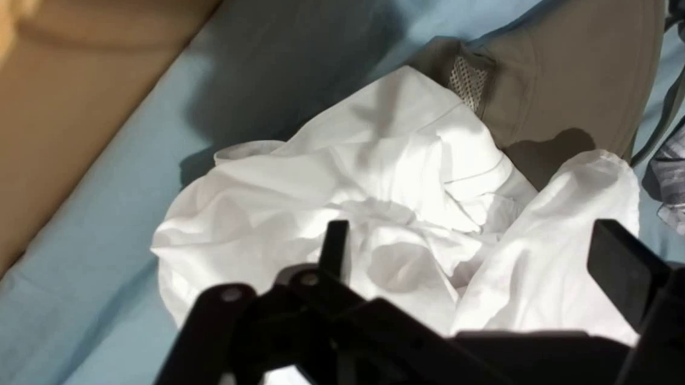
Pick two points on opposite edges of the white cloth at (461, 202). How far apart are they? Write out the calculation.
True size ≈ 27.4 cm
Edges: (183, 191), (637, 210)
Apparent size = √((637 − 183)² + (210 − 191)²) = 454 px
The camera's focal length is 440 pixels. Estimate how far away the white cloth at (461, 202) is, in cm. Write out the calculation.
Distance = focal length × true size / apparent size = 440 × 27.4 / 454 = 26.6 cm
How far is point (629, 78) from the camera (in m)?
0.302
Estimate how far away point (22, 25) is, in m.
0.164
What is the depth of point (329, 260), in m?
0.127
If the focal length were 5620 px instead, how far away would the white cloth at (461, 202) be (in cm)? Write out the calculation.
Distance = focal length × true size / apparent size = 5620 × 27.4 / 454 = 339.2 cm
